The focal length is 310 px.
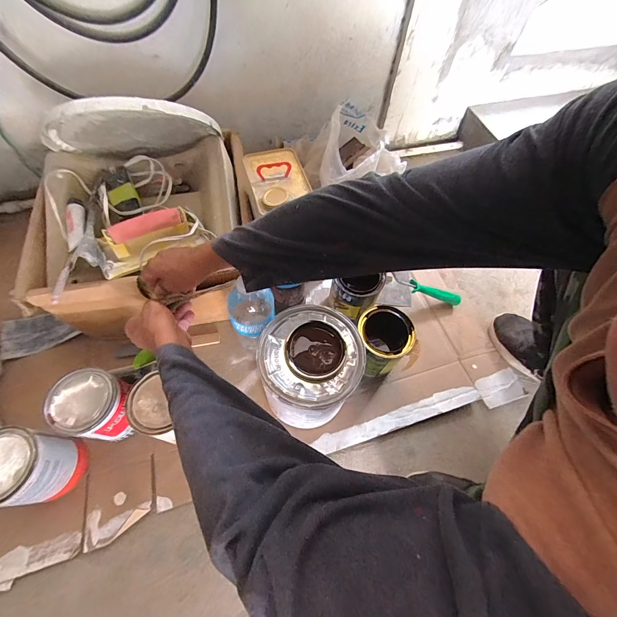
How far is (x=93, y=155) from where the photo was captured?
2.156 ft

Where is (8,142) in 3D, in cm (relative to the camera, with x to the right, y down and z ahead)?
(-73.0, -40.3, 74.8)

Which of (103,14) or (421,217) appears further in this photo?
(103,14)

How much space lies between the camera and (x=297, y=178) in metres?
0.591

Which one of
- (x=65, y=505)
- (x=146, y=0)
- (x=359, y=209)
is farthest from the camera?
(x=146, y=0)

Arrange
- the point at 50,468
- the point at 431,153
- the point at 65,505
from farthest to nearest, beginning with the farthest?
the point at 431,153, the point at 65,505, the point at 50,468

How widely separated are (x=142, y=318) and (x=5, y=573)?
484mm

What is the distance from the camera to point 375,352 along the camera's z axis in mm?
553

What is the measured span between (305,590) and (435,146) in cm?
125.9

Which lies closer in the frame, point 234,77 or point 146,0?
point 146,0

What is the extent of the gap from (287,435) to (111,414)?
0.351 m

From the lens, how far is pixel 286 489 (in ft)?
0.819

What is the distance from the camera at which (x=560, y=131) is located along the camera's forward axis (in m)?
0.216

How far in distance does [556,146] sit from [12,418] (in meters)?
0.901

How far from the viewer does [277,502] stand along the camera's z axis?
9.62 inches

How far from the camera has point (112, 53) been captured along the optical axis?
672 mm

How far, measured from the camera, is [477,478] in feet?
1.933

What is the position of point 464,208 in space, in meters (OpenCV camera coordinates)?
(0.135, -0.087, 0.266)

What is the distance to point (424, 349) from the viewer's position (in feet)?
2.315

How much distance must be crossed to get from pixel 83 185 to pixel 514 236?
74.1cm

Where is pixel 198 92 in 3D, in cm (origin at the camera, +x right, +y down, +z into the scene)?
(-27.8, -55.0, 78.3)

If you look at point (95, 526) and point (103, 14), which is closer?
point (95, 526)

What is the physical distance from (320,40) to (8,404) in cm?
107.7
